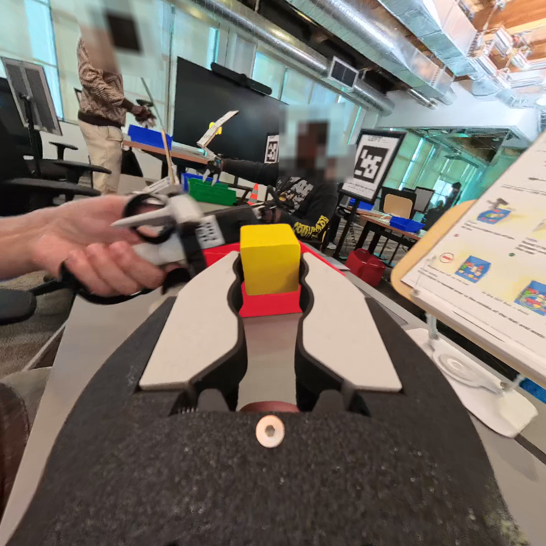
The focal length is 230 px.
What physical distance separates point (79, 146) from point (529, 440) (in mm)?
5202

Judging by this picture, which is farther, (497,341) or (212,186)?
(212,186)

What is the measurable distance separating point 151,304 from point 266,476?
0.439 m

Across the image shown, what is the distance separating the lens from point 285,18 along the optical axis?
381.3 cm

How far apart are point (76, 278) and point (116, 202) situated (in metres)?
0.077

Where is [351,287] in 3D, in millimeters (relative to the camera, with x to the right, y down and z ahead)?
(34, 6, 98)

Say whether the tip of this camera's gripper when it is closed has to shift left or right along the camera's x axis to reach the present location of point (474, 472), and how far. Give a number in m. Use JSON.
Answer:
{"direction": "right", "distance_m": 0.042}

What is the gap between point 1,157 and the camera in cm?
92.4

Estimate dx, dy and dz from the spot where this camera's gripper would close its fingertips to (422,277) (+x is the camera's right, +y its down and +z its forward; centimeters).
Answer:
(28.9, 1.9, 29.8)

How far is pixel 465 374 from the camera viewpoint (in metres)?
0.446

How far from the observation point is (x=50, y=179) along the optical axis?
68.47 inches

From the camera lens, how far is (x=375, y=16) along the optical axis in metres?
2.955

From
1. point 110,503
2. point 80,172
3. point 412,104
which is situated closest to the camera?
point 110,503

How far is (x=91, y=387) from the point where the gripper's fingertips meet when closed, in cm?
10.3

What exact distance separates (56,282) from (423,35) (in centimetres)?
463.2

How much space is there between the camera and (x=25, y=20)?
3.055 m

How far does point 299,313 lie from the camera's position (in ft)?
1.690

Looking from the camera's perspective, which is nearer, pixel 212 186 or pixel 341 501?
pixel 341 501

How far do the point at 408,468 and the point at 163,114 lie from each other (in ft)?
16.789

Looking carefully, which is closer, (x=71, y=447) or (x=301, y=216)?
(x=71, y=447)

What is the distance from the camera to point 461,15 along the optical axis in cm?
276.4

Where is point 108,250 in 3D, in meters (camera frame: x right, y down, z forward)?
(-0.148, -0.020, 0.206)

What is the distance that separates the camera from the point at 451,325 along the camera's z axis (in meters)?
0.387

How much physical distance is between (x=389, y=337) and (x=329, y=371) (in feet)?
0.085

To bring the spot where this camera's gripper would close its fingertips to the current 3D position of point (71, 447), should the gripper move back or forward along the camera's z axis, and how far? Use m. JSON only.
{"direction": "back", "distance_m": 0.093}

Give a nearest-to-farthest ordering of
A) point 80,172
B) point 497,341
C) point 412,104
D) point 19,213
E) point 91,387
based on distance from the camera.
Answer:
point 91,387, point 497,341, point 19,213, point 80,172, point 412,104

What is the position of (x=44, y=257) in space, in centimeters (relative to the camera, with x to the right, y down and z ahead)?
(-20.3, -1.4, 20.4)
